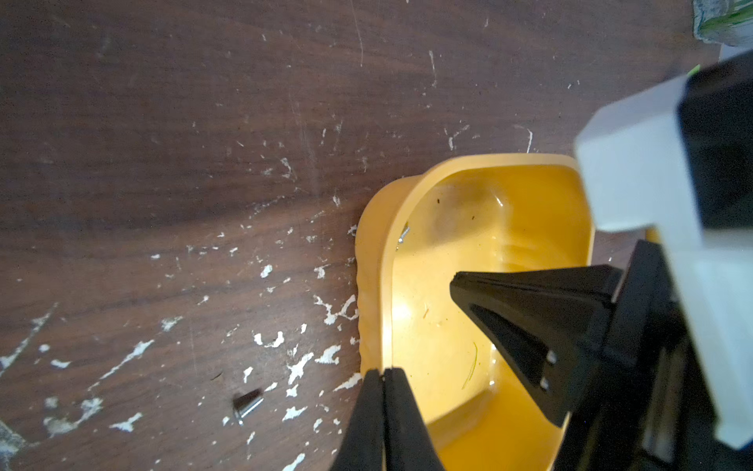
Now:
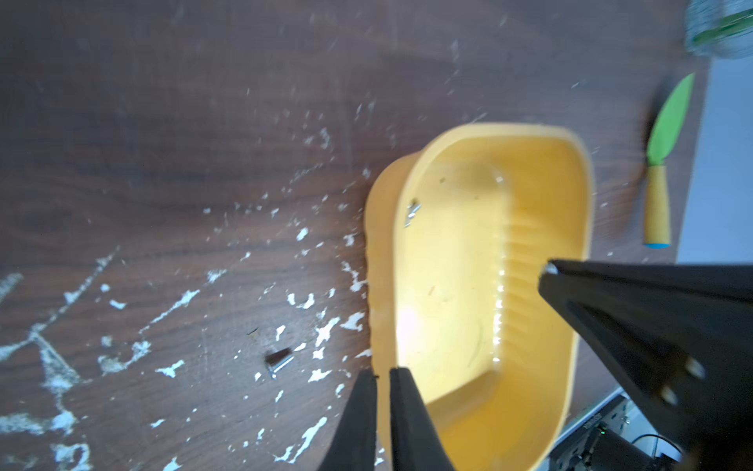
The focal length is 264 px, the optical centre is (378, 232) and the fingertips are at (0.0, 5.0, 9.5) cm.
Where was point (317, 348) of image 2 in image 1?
[291, 386]
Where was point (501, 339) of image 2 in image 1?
[497, 359]
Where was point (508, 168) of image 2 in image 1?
[506, 189]
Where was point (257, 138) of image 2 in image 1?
[207, 174]
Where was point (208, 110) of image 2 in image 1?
[148, 148]
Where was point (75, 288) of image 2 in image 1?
[11, 351]
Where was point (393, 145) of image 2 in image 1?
[365, 168]
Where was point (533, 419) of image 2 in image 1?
[528, 438]
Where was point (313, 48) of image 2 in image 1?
[267, 70]
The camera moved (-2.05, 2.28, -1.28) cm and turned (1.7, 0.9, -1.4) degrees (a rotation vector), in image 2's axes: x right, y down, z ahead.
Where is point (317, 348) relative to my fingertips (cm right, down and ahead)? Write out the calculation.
In image 1: (291, 386)
Lens distortion: small
Corrected for the turn = (291, 386) rotated by (-1.7, -0.9, 1.4) degrees = (281, 395)
Shift in y = 395 - 348 = 47 px
Pixels from centre = 395 - 232 = 163 px
Depth = (focal length * move down - pixels from centre * move ahead) / shift = (264 * 2.28 - 163 * (-1.28)) / 47 = (601.92 - (-208.64)) / 47 = 810.56 / 47 = 17.2 cm
Right of the camera ≈ -4.0 cm
Down from the camera ≈ 7.1 cm
From the fingertips = (right, down, depth) - fingertips = (-4.0, 7.1, 17.2) - (0.0, 5.0, 9.5) = (-4.0, 2.1, 7.7) cm
Between the fingers? no
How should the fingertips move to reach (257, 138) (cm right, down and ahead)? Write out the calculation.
In image 1: (207, 174)
Lens distortion: small
Corrected for the turn = (207, 174) rotated by (-1.7, -0.9, 1.4) degrees = (204, 177)
Shift in x = 204 - 257 = -53 px
Pixels from centre = 204 - 378 = -174 px
Depth = (focal length * move right - pixels from centre * move ahead) / shift = (264 * (-2.05) - (-174) * (-1.28)) / (-53) = (-541.2 - 222.72) / (-53) = -763.92 / (-53) = 14.4 cm
Right of the camera ≈ -6.7 cm
Down from the camera ≈ -4.8 cm
From the fingertips = (right, down, depth) - fingertips = (-6.7, -4.8, 14.4) - (0.0, 5.0, 9.5) = (-6.7, -9.8, 4.9) cm
Between the fingers? no
